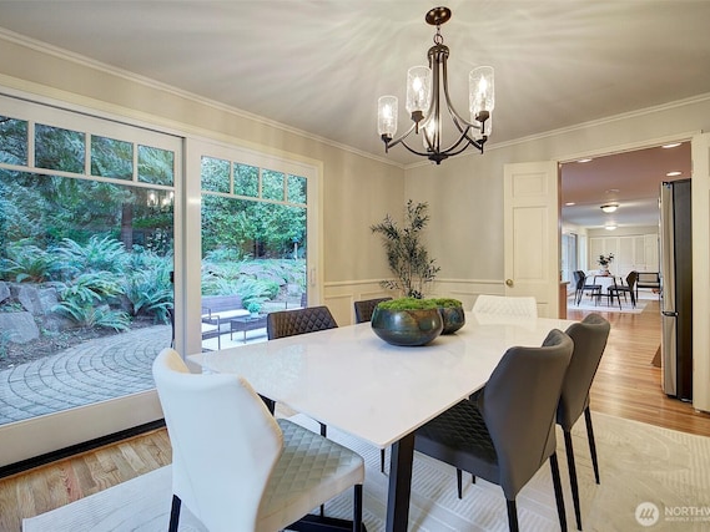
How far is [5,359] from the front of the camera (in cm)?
201

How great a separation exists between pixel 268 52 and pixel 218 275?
5.59ft

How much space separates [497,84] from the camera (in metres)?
2.59

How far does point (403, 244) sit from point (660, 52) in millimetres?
2866

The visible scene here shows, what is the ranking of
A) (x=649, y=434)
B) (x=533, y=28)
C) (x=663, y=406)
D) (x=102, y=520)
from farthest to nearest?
(x=663, y=406) > (x=649, y=434) > (x=533, y=28) > (x=102, y=520)

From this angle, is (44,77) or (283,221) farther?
(283,221)

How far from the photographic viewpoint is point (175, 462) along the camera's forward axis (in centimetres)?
115

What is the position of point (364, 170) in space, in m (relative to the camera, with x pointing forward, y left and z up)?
(4.21, -0.12, 1.15)

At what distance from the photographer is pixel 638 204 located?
26.4ft

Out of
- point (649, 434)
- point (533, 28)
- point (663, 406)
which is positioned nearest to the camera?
point (533, 28)

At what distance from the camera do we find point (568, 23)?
6.28 feet

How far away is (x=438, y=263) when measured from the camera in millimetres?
4448

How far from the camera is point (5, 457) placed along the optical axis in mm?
1939

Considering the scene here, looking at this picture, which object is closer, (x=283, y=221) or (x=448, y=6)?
(x=448, y=6)

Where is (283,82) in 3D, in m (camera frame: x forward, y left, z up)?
(2.55, 0.52, 1.33)

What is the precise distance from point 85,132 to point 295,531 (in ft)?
8.49

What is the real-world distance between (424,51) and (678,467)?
2.78 meters

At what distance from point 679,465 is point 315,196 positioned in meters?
3.31

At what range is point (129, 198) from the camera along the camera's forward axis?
2.47 metres

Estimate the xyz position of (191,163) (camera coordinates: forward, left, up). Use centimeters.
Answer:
(273, 128, 80)

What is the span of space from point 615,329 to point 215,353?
6611 mm

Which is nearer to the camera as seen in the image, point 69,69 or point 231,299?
point 69,69

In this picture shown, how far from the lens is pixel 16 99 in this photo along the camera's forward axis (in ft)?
6.58
